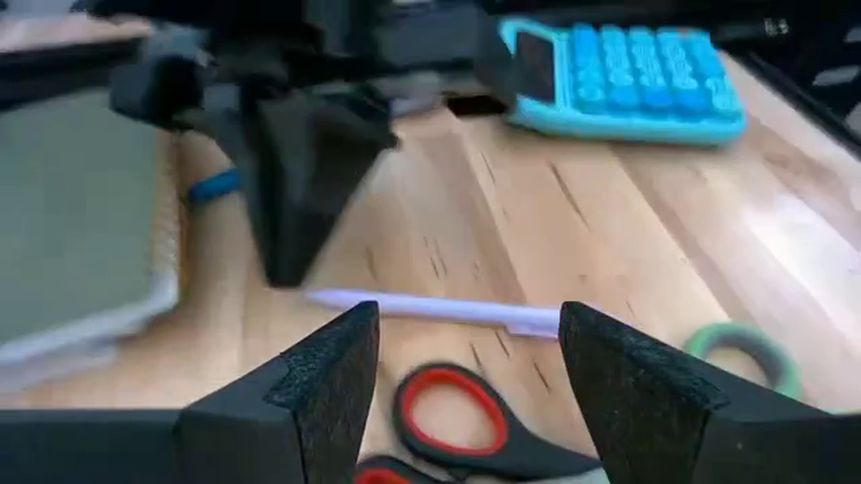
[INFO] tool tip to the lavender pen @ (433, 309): 4 inches
